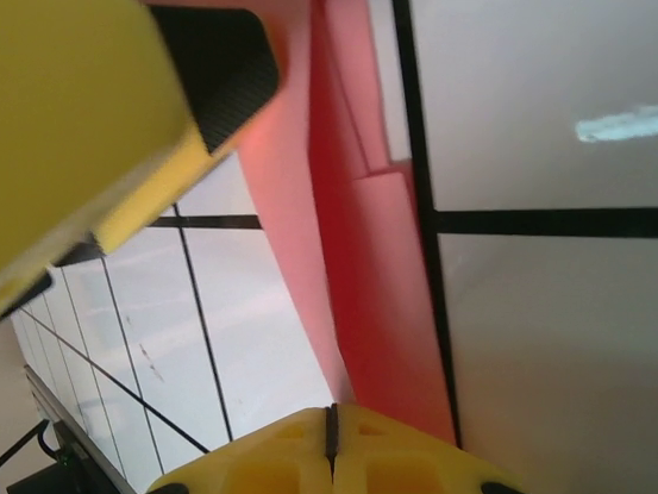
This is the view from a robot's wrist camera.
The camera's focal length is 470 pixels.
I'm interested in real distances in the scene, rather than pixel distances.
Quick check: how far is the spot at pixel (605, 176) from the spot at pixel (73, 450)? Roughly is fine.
About 21 inches
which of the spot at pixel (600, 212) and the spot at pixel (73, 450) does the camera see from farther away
The spot at pixel (73, 450)
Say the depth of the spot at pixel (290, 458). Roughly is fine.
About 3 inches
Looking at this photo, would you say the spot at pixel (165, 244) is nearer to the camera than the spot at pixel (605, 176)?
No
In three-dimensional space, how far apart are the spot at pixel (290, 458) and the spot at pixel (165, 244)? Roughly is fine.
About 5 inches
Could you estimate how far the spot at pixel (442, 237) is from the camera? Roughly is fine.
About 3 inches
